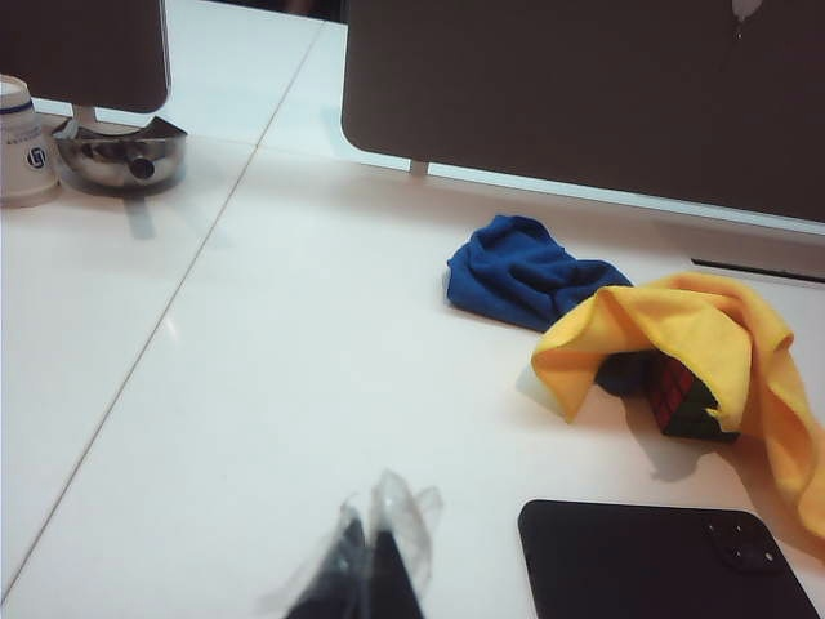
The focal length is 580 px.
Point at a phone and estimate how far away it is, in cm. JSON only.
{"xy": [664, 561], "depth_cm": 34.1}
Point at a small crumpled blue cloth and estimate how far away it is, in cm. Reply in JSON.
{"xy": [529, 274], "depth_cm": 52.1}
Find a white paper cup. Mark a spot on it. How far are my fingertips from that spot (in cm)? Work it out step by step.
Where the fingertips would meet: pixel (366, 545), depth: about 9.5 cm
White paper cup: pixel (26, 142), depth: about 51.6 cm
Forward = object depth - fingertip depth = 51.6 - 9.5 = 42.1 cm
Right of the fingertips: about -34.0 cm
Down from the fingertips: about -18.6 cm
Straight-line distance = sqrt(forward^2 + right^2 + down^2) = sqrt(42.1^2 + (-34.0)^2 + (-18.6)^2) = 57.2 cm
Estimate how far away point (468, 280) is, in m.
0.528
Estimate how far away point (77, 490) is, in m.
0.325
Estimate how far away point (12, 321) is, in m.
0.419
